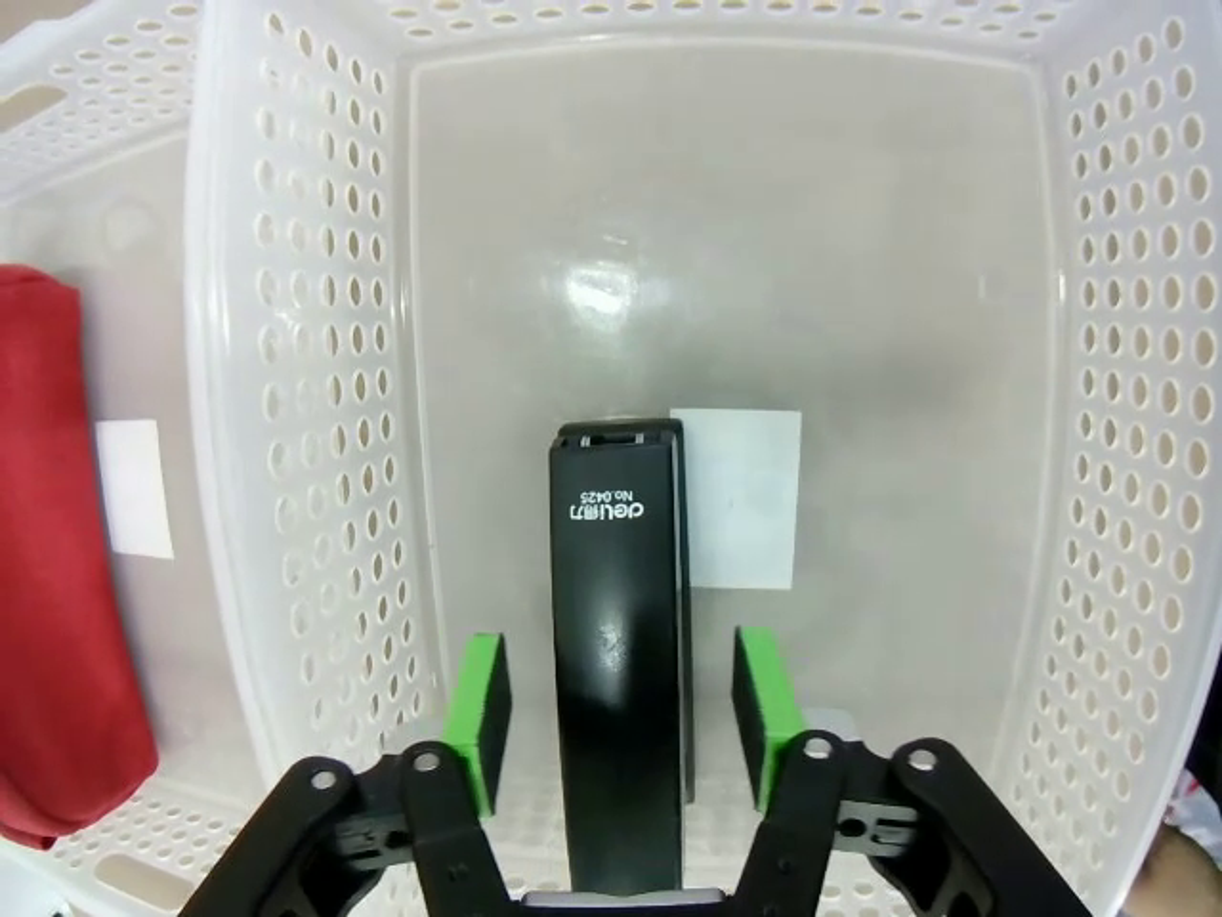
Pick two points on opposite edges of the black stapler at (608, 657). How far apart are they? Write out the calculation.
Physical span ≈ 3.0 cm
Endpoints: (554, 660), (689, 654)
Apparent span = sqrt((689 - 554)^2 + (660 - 654)^2) = 135 px
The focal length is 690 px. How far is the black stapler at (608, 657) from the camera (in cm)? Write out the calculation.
Distance from the camera = focal length * physical span / apparent span = 690 * 3.0 / 135 = 15.3 cm
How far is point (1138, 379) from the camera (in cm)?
13.0
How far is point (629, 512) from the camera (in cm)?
15.0
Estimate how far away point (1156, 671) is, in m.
0.123
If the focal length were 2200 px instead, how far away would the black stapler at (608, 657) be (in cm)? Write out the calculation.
Distance from the camera = focal length * physical span / apparent span = 2200 * 3.0 / 135 = 48.9 cm
